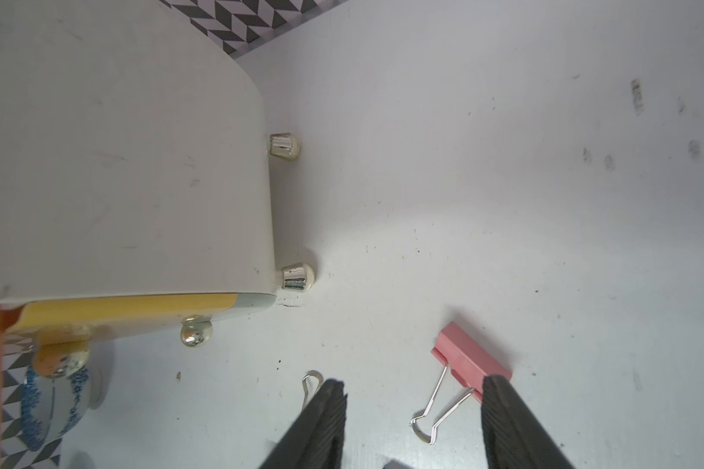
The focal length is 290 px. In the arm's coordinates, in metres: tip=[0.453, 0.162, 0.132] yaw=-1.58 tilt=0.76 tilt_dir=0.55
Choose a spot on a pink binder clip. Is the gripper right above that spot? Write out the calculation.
Pink binder clip: at (461, 356)
Going straight down, the gripper lands at: (474, 326)
Gap right in the picture ≈ -0.007 m
Gap up in the picture ≈ -0.016 m
Picture right, in the arm's axes = (cos(yaw), sin(yaw)) = (cos(-1.58), sin(-1.58)) = (-0.009, -1.000)
Picture up, in the arm's axes = (-sin(yaw), cos(yaw)) = (1.000, -0.009)
Move = gap right × picture right + gap up × picture up = -0.007 × (-0.009, -1.000) + (-0.016) × (1.000, -0.009) = (-0.016, 0.007) m
New position = tip + move = (0.453, 0.162) + (-0.016, 0.007) = (0.437, 0.169) m
Length of the move = √((-0.016)² + 0.007²) = 0.017 m
Lined up (within 0.02 m)? 0.017 < 0.02, so yes
